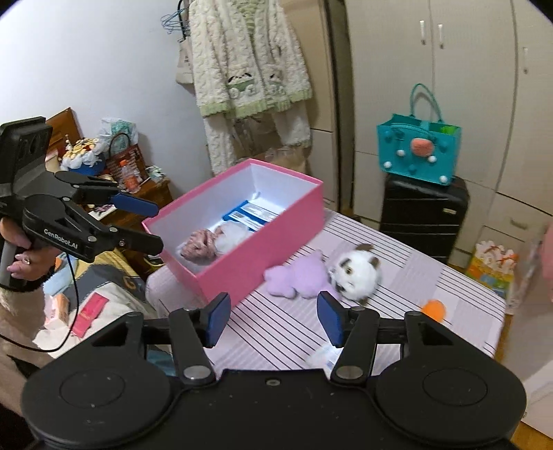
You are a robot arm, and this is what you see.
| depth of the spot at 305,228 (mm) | 469 |
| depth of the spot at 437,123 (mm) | 760 |
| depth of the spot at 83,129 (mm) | 1024 |
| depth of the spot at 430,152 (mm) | 726 |
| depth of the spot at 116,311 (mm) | 713 |
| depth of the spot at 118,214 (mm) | 1061 |
